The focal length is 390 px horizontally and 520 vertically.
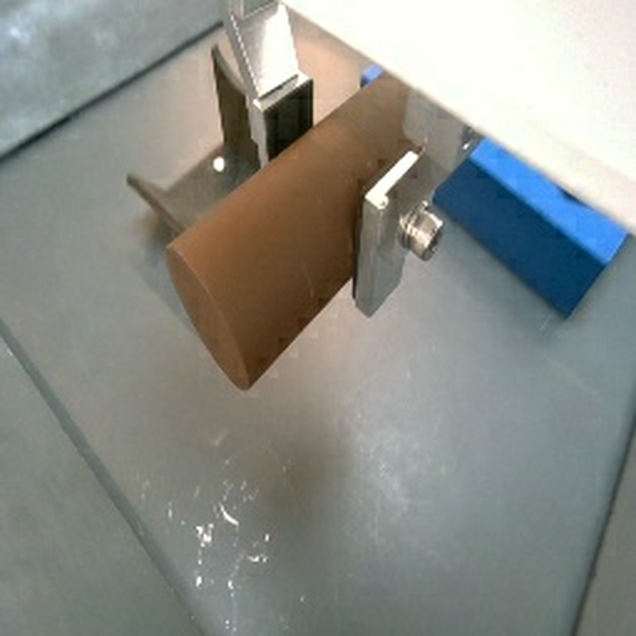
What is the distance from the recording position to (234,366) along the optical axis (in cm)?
11.3

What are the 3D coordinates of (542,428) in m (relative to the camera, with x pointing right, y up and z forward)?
(0.156, -0.056, 0.258)

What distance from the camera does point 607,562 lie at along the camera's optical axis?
0.701 ft

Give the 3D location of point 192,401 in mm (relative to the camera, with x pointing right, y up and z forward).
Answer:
(-80, -42, 262)

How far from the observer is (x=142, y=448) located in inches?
9.72

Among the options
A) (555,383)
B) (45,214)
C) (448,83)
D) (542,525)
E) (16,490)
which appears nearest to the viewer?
(448,83)

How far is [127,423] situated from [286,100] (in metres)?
0.199

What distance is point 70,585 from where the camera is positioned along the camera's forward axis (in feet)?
0.589

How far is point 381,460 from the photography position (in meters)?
0.246

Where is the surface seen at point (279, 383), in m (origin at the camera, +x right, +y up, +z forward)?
(-0.022, -0.034, 0.269)

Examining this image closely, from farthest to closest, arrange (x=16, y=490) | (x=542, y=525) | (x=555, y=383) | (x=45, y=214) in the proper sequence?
(x=45, y=214) > (x=555, y=383) > (x=542, y=525) > (x=16, y=490)

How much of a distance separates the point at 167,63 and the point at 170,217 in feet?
0.773

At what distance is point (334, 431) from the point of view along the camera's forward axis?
0.836 feet

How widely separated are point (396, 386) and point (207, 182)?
212mm

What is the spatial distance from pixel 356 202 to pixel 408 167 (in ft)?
0.068

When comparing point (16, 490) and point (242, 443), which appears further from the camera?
point (242, 443)

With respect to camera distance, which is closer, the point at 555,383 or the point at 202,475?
the point at 202,475

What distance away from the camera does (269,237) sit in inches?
4.22

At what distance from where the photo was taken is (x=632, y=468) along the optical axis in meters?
0.238

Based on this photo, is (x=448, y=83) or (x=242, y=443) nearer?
(x=448, y=83)

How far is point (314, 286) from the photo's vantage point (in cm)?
11.6

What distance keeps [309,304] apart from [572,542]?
0.216 metres
